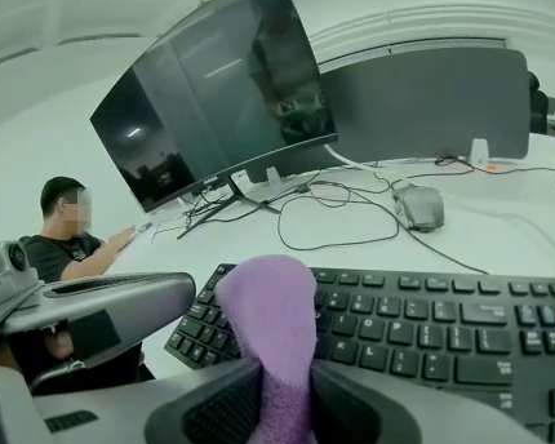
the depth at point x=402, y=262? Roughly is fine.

About 0.18 m.

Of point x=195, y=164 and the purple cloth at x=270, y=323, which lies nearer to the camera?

Going with the purple cloth at x=270, y=323.

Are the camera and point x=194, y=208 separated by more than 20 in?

Yes.

